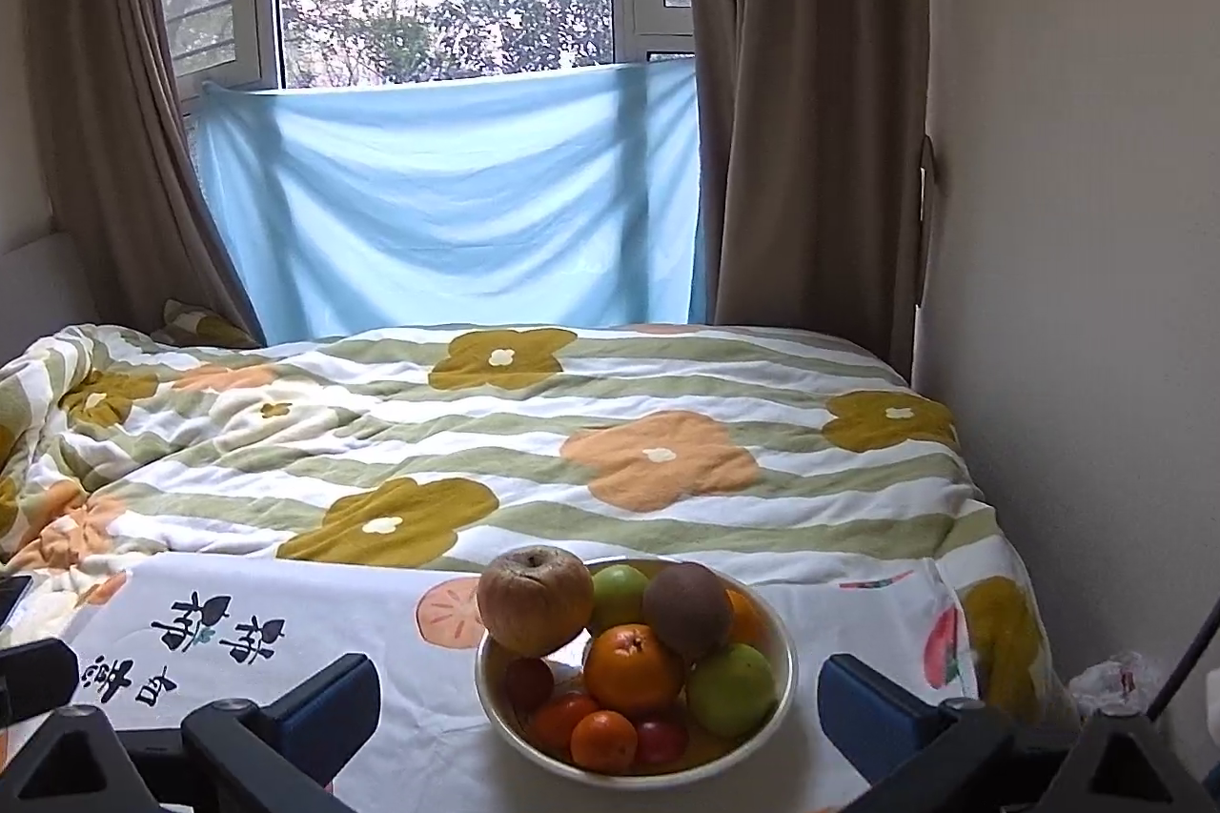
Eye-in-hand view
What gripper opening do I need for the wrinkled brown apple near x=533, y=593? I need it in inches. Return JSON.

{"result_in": 2.8}

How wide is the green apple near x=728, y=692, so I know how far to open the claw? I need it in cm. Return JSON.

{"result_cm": 5.2}

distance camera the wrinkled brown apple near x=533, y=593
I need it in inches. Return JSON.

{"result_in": 15.9}

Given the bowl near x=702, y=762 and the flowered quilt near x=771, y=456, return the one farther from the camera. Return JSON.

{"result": "flowered quilt"}

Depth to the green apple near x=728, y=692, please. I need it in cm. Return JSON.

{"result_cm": 38.6}

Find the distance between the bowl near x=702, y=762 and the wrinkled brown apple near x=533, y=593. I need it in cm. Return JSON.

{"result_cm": 13.8}

